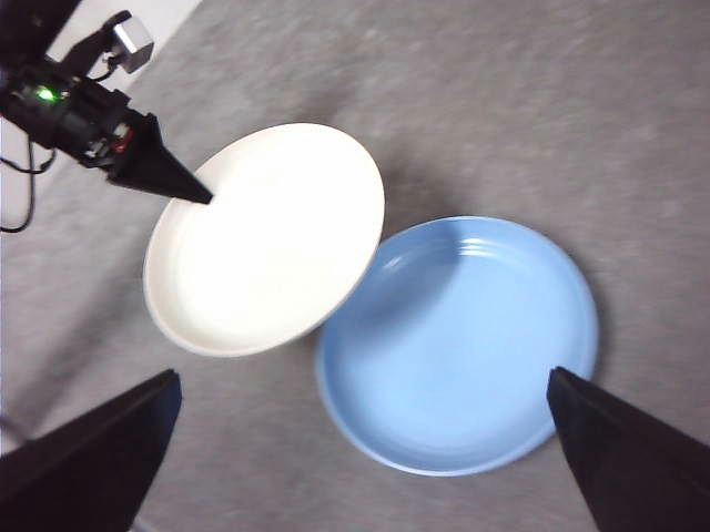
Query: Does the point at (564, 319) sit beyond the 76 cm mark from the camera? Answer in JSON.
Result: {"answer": false}
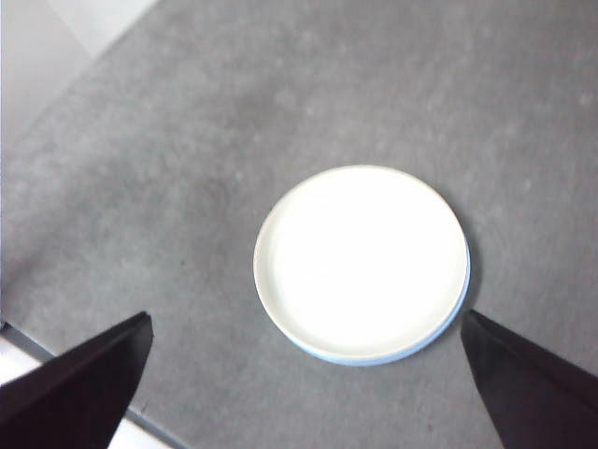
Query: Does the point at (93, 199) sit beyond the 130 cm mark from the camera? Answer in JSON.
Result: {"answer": false}
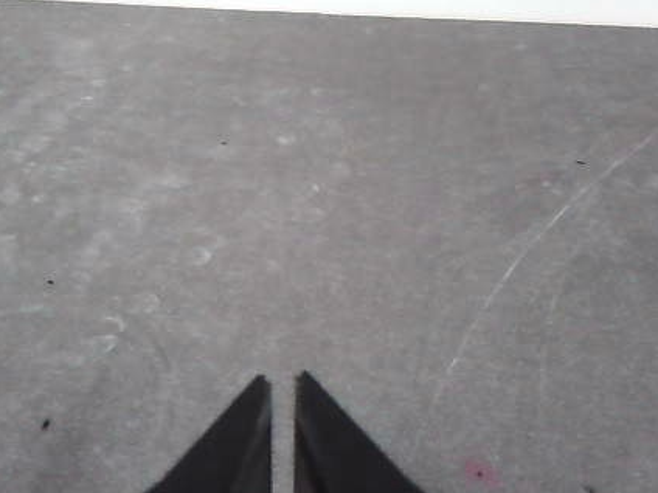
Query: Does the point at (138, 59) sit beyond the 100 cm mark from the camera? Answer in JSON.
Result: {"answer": false}
